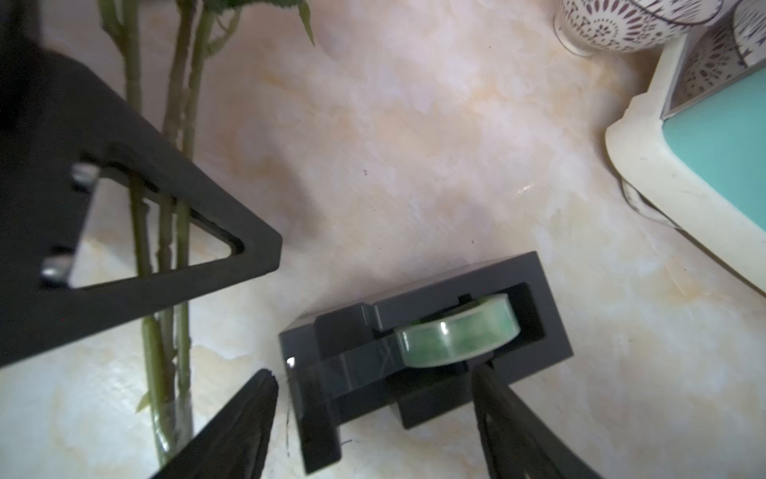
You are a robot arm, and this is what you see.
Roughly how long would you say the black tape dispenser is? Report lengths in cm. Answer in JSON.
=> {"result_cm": 11.3}
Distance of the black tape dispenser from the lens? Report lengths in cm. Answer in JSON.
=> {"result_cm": 9.9}
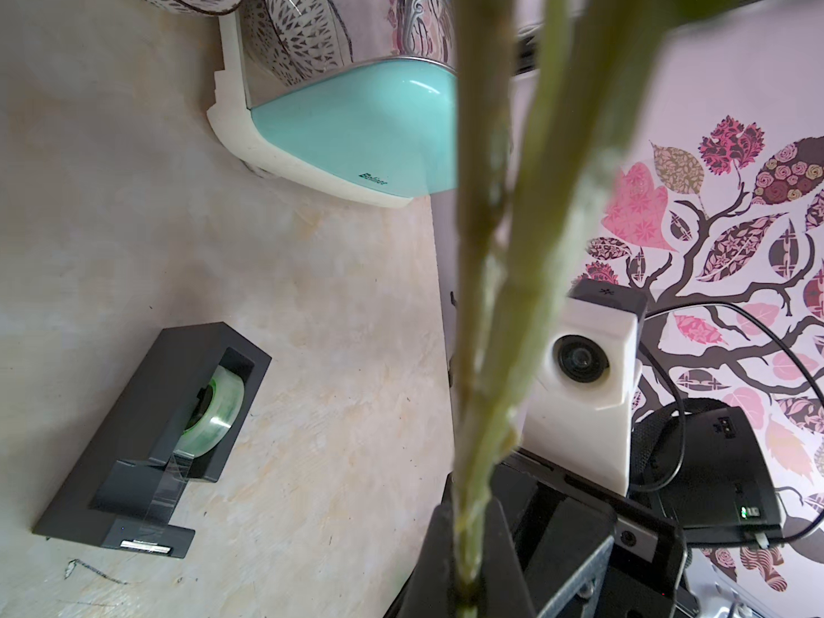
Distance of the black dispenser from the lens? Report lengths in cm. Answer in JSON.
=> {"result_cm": 19.0}
